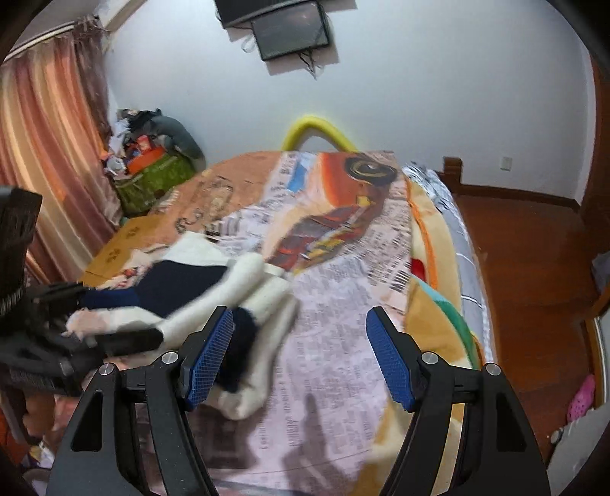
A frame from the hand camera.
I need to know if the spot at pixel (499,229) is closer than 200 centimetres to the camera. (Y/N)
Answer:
Y
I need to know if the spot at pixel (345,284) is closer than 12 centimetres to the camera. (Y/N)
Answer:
N
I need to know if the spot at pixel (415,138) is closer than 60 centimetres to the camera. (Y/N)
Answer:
N
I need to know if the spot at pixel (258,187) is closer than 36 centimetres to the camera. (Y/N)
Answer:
N
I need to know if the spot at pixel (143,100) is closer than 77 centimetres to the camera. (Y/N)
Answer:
N
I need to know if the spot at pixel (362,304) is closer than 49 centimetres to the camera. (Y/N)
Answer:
Y
